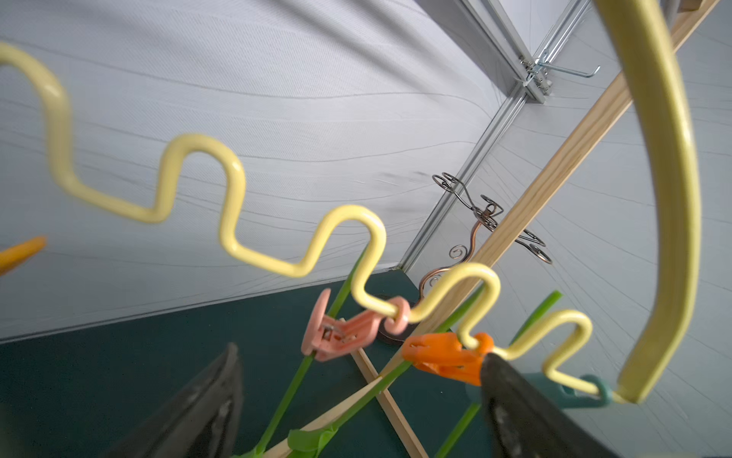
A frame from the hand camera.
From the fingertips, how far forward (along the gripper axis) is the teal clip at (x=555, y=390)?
~1.6 inches
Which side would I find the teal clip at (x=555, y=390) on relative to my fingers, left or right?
right
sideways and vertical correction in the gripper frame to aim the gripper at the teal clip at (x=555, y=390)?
right by 5.0 inches, down by 3.2 inches
